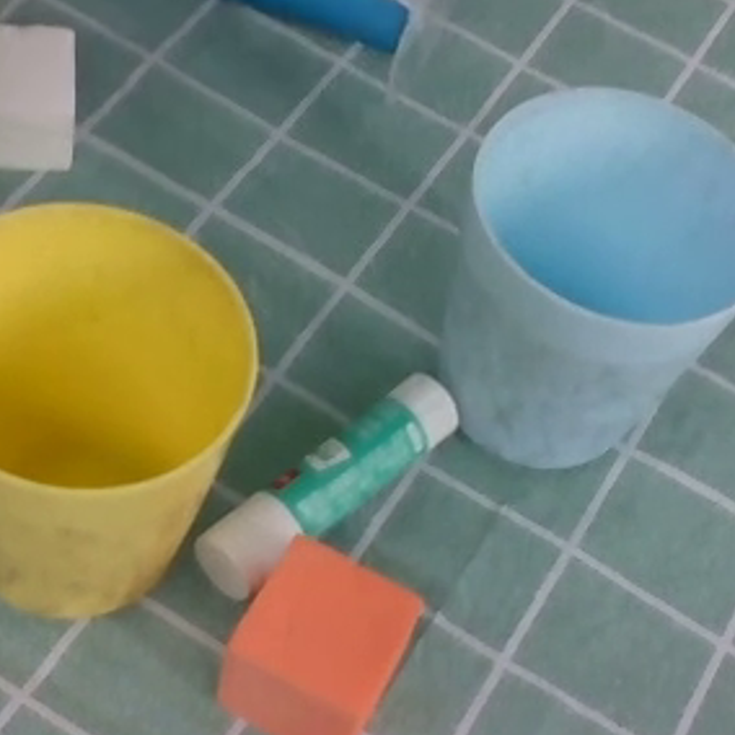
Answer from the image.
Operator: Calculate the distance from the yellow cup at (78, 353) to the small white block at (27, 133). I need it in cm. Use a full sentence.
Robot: The segment joining the yellow cup at (78, 353) and the small white block at (27, 133) has a length of 10.4 centimeters.
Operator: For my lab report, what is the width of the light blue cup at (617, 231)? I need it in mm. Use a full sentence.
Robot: To fit around the light blue cup at (617, 231), the fingers should spread 98 millimeters.
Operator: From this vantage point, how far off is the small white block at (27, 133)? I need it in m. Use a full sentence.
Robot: Along the camera's viewing axis, the small white block at (27, 133) is 0.472 meters out.
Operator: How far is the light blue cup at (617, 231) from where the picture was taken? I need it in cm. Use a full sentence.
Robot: From where the picture was taken, the light blue cup at (617, 231) is about 44.1 centimeters away.
